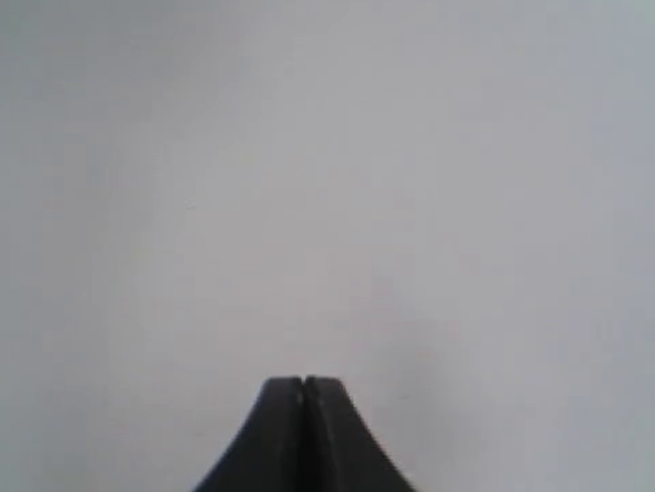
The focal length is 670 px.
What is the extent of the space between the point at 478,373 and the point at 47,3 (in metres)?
0.571

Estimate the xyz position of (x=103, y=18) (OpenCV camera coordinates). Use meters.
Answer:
(-0.191, -0.194, 0.570)

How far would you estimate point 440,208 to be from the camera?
0.694m

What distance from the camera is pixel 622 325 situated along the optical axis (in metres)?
0.795

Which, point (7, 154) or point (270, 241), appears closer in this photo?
point (7, 154)

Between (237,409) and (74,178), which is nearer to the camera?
(74,178)

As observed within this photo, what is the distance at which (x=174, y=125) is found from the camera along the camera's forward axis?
1.995ft

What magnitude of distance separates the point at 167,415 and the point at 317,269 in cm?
20.7

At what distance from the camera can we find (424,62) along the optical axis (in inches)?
25.73

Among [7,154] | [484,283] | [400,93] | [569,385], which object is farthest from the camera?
[569,385]

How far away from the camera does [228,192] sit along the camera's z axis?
637 mm

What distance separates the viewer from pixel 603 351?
0.799 metres

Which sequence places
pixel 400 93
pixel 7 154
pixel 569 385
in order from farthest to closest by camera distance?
pixel 569 385
pixel 400 93
pixel 7 154

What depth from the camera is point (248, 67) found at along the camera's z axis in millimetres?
611

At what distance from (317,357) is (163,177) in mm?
244

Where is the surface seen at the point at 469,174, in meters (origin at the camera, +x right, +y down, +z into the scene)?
(0.144, -0.072, 0.691)

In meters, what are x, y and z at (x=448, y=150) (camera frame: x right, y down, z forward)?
(0.121, -0.096, 0.680)

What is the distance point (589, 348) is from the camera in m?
0.793

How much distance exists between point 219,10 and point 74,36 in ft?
0.412

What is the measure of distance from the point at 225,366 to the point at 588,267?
0.413m

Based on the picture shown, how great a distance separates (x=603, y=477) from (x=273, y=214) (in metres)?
0.536

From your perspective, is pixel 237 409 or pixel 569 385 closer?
pixel 237 409

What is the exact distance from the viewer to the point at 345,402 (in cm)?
10.3
